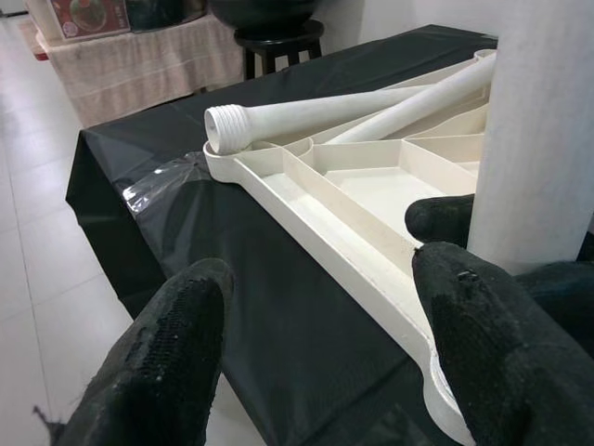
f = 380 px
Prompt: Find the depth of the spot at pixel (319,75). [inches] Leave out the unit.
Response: 27.2

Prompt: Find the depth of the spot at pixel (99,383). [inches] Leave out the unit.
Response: 2.4

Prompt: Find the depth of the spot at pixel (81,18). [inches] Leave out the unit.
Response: 40.9

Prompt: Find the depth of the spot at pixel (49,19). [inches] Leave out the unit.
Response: 40.4

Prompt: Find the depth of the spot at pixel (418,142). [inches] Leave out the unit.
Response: 16.3

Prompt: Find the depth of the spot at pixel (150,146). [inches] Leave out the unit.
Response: 21.5

